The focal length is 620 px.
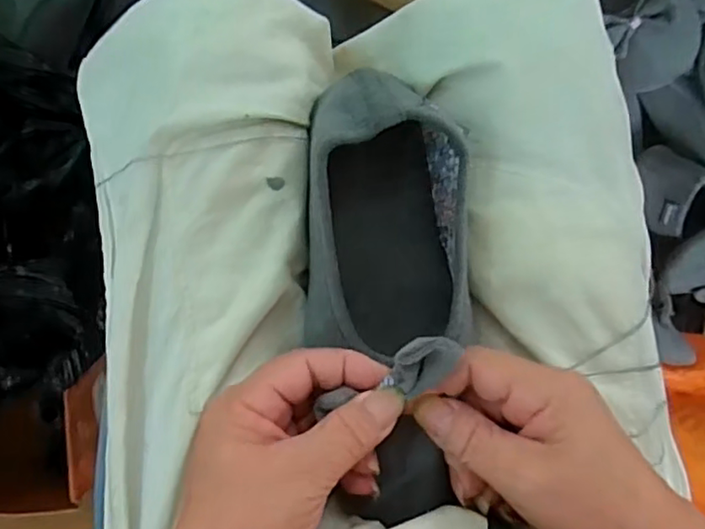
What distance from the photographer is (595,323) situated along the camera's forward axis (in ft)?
1.137

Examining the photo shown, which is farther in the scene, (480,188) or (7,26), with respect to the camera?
(7,26)

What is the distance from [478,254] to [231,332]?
14.3cm

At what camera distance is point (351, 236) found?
13.65 inches

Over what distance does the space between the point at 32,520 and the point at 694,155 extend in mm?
904

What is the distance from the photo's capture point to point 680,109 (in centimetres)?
70.7

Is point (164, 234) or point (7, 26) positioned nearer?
point (164, 234)

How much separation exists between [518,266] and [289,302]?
0.414 feet

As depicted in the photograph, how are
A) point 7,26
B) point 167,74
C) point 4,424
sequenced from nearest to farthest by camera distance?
point 167,74
point 7,26
point 4,424

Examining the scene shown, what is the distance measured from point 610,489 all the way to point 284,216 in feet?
0.650

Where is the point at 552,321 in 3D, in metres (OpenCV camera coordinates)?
(0.108, 0.031, 0.343)

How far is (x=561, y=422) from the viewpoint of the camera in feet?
0.884

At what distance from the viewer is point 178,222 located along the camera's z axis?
32.6 centimetres

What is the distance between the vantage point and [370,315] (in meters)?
0.339

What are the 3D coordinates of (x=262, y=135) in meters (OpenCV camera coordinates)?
(-0.049, -0.070, 0.331)

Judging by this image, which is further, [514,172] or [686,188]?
[686,188]

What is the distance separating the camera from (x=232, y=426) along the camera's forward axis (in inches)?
10.24

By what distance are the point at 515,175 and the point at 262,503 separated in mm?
212

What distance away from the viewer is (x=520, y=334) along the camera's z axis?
34.6 centimetres

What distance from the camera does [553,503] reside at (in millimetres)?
262

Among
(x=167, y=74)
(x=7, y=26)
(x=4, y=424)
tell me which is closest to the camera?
(x=167, y=74)

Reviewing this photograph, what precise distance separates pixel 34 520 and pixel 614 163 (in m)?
0.774

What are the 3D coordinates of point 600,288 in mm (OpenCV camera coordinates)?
(135, 13, 346)
